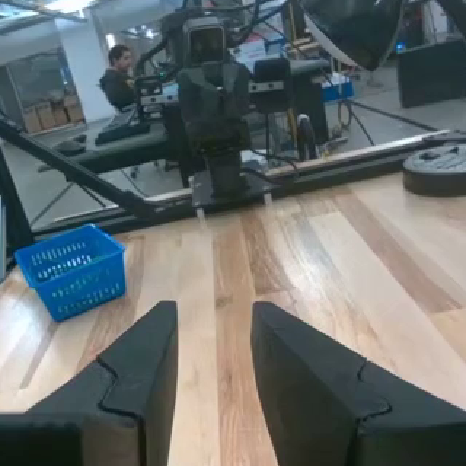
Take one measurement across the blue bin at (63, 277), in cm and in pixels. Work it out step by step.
Physical size ≈ 10.6 cm
Opposite edges: (34, 288), (124, 250)
Size in pixels = √((124 - 34)² + (288 - 250)²) = 98 px
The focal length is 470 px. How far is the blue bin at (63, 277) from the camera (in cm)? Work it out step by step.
Distance from the camera = focal length × physical size / size in pixels = 470 × 10.6 / 98 = 50.8 cm
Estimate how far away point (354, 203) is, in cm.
64.2
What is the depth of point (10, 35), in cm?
416.8
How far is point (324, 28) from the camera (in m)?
0.535
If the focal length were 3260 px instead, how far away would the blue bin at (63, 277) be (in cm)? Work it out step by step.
Distance from the camera = focal length × physical size / size in pixels = 3260 × 10.6 / 98 = 352.6 cm
